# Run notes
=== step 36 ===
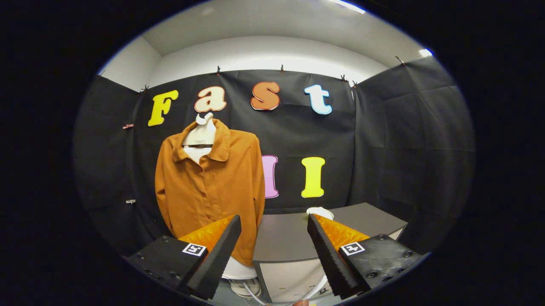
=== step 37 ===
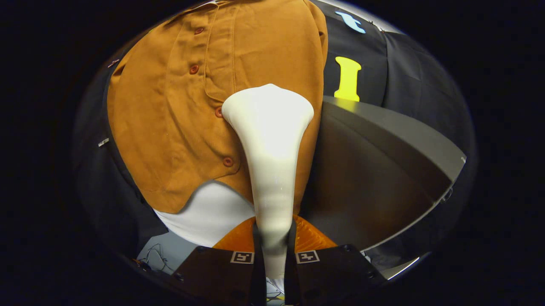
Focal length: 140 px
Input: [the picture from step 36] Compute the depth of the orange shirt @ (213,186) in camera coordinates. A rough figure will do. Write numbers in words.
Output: forty-three centimetres
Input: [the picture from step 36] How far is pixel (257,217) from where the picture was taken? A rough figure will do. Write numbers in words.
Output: forty-seven centimetres
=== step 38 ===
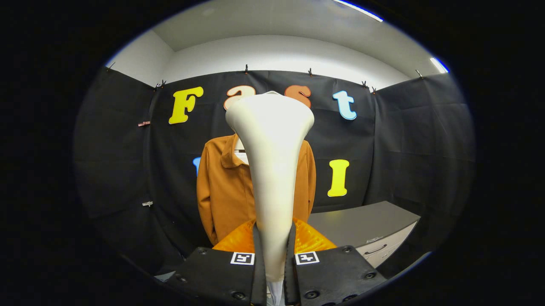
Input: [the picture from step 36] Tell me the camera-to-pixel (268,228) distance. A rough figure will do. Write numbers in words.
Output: forty-five centimetres
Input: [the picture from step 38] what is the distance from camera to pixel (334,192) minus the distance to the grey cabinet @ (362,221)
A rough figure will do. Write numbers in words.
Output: fifty-two centimetres
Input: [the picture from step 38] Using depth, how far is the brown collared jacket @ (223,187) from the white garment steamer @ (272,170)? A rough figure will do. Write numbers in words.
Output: forty-one centimetres
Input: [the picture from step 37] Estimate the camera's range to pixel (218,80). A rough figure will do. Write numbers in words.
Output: fourteen centimetres
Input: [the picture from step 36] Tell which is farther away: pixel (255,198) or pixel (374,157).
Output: pixel (374,157)
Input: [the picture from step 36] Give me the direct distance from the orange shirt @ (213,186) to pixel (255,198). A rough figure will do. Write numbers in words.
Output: fifteen centimetres
